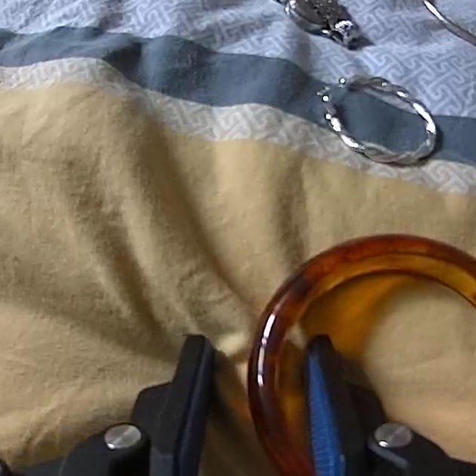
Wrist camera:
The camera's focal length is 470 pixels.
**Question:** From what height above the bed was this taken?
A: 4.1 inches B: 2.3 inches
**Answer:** A: 4.1 inches

